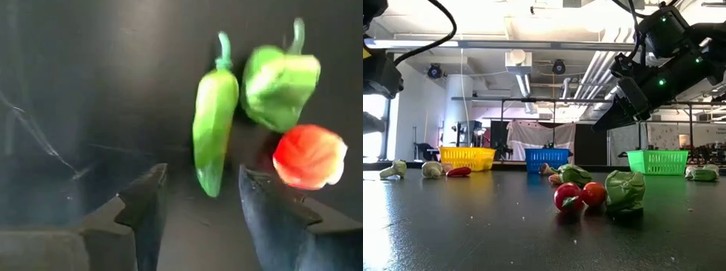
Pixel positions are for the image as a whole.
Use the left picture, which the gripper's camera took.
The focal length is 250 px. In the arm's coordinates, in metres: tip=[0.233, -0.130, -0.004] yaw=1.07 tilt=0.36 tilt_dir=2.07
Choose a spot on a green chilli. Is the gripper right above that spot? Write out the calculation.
Green chilli: at (214, 131)
Where the gripper would land: (206, 177)
Gap right in the picture ≈ 0.000 m
Gap up in the picture ≈ 0.021 m
Picture right, in the arm's axes = (cos(yaw), sin(yaw)) = (cos(1.07), sin(1.07)) = (0.480, 0.877)
Picture up, in the arm's axes = (-sin(yaw), cos(yaw)) = (-0.877, 0.480)
Move = gap right · picture right + gap up · picture up = 0.000 · (0.480, 0.877) + 0.021 · (-0.877, 0.480) = (-0.018, 0.010) m
Goal = tip + move = (0.233, -0.130) + (-0.018, 0.010) = (0.215, -0.120) m
Distance to move = √((-0.018)² + 0.010²) = 0.021 m
Lined up (within 0.02 m)? 0.021 ≥ 0.02, so no
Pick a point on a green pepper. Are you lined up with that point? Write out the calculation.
Green pepper: at (281, 78)
Where the gripper would land: (206, 177)
Gap right in the picture ≈ 0.020 m
Gap up in the picture ≈ 0.040 m
Picture right, in the arm's axes = (cos(yaw), sin(yaw)) = (cos(1.07), sin(1.07)) = (0.480, 0.877)
Picture up, in the arm's axes = (-sin(yaw), cos(yaw)) = (-0.877, 0.480)
Move = gap right · picture right + gap up · picture up = 0.020 · (0.480, 0.877) + 0.040 · (-0.877, 0.480) = (-0.025, 0.037) m
Goal = tip + move = (0.233, -0.130) + (-0.025, 0.037) = (0.208, -0.093) m
Distance to move = √((-0.025)² + 0.037²) = 0.045 m
Lined up (within 0.02 m)? 0.045 ≥ 0.02, so no
